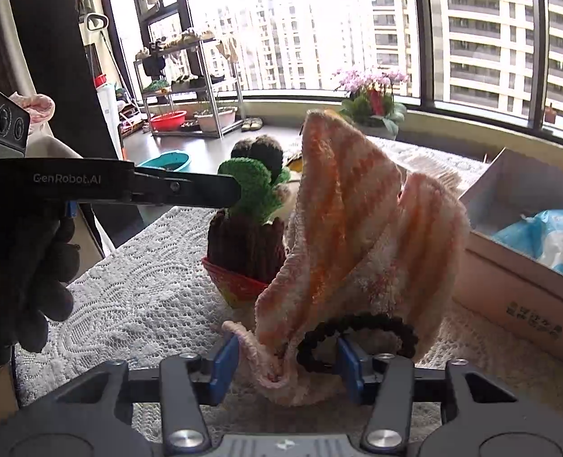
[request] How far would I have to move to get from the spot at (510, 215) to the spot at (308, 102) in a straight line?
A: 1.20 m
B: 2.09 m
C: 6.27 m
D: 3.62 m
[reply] B
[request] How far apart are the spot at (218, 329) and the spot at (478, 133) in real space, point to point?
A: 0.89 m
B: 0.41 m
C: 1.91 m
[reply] C
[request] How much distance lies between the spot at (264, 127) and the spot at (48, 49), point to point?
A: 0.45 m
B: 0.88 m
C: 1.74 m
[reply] C
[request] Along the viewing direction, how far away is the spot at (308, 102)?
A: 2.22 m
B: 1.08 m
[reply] A
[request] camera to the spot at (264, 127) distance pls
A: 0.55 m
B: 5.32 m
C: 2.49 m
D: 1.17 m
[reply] C
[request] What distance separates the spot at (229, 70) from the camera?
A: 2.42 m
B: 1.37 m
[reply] A
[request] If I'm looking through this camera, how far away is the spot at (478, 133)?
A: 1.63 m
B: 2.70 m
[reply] A
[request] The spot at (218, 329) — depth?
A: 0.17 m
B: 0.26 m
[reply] B
